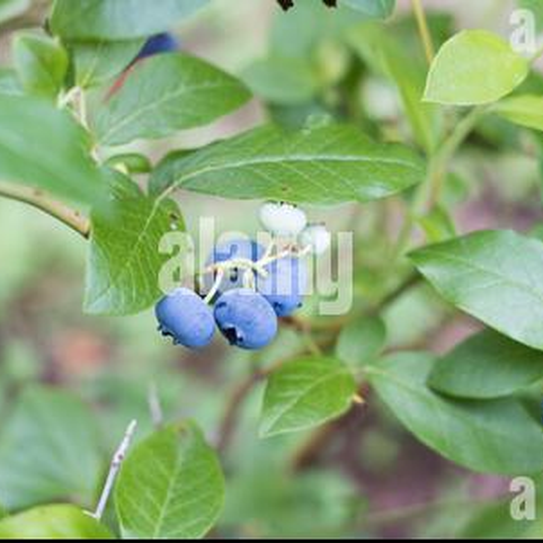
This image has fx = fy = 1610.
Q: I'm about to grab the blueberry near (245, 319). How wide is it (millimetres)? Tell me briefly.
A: Approximately 13 millimetres.
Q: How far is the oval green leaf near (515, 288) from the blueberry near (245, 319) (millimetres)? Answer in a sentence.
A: My estimate is 62 millimetres.
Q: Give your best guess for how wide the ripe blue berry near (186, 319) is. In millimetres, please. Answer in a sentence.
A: That'd be about 13 millimetres.
